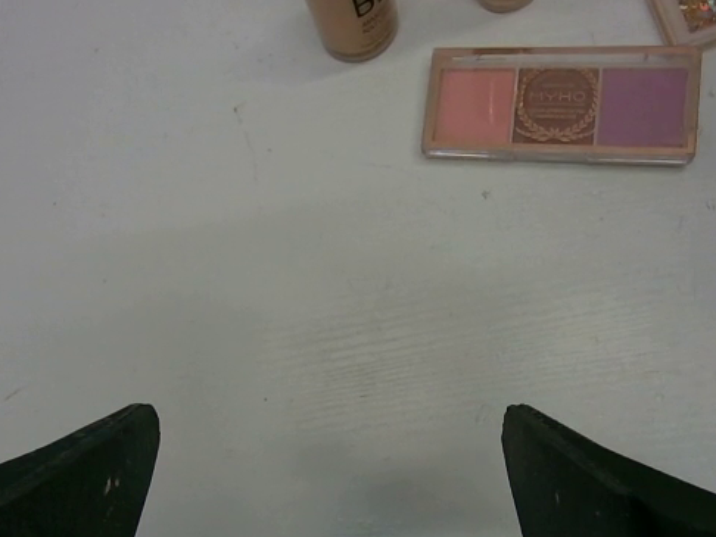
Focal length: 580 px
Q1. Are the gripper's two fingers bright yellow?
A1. No, they're black.

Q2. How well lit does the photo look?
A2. Fairly dim and dull.

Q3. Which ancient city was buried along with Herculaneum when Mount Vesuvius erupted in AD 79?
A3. Pompeii was buried in that eruption.

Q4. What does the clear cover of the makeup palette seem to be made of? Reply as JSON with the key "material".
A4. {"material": "plastic"}

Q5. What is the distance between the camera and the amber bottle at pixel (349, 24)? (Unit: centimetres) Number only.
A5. 23.5

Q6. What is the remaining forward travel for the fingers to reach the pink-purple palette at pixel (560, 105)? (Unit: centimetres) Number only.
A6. 14.3

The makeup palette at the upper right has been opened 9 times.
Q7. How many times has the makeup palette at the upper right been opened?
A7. 9 times

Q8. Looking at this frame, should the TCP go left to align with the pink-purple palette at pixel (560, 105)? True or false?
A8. false

